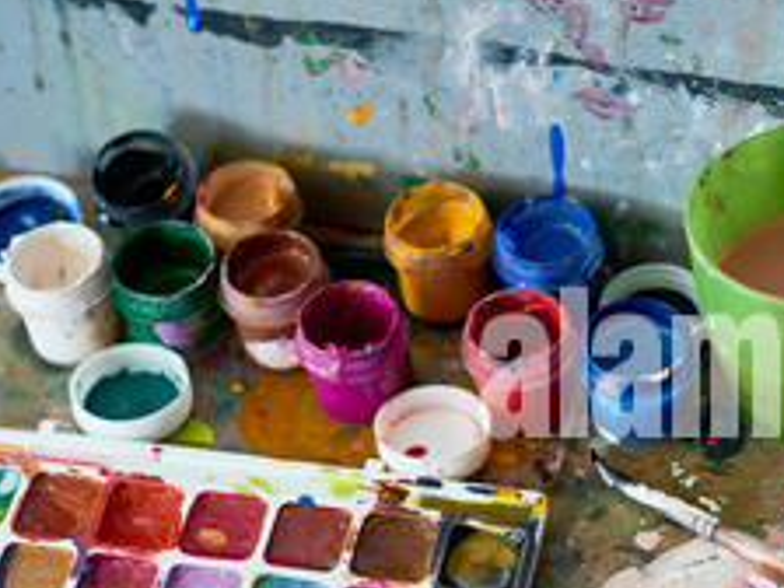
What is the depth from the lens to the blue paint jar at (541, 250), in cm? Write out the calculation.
Opposite edges: (492, 248), (605, 248)
Actual span across the line of sight ~ 3.8 cm
Apparent span = 605 - 492 = 113 px
Focal length ~ 2190 px
Depth = focal length * actual span / apparent span = 2190 * 3.8 / 113 = 73.6 cm
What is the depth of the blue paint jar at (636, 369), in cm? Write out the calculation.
Opposite edges: (642, 295), (642, 443)
Actual span across the line of sight ~ 4.8 cm
Apparent span = 443 - 295 = 148 px
Depth = focal length * actual span / apparent span = 2190 * 4.8 / 148 = 71.0 cm
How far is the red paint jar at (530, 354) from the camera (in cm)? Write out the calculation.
Opposite edges: (526, 287), (526, 437)
Actual span across the line of sight ~ 4.8 cm
Apparent span = 437 - 287 = 150 px
Depth = focal length * actual span / apparent span = 2190 * 4.8 / 150 = 70.1 cm
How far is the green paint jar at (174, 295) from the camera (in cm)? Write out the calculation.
Opposite edges: (176, 220), (176, 351)
Actual span across the line of sight ~ 4.4 cm
Apparent span = 351 - 220 = 131 px
Depth = focal length * actual span / apparent span = 2190 * 4.4 / 131 = 73.6 cm
